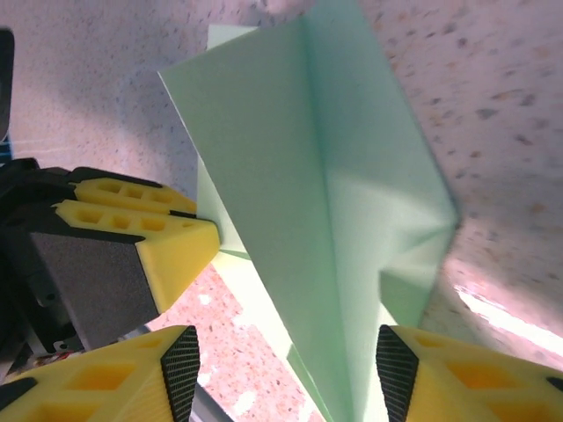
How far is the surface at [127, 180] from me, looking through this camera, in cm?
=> 16.3 cm
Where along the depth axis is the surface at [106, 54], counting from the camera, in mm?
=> 245 mm
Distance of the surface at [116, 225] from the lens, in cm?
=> 13.6 cm
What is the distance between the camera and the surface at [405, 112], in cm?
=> 11.2 cm
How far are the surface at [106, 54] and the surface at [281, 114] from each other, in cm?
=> 19.6 cm
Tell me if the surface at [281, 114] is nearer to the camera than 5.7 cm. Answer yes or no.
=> No
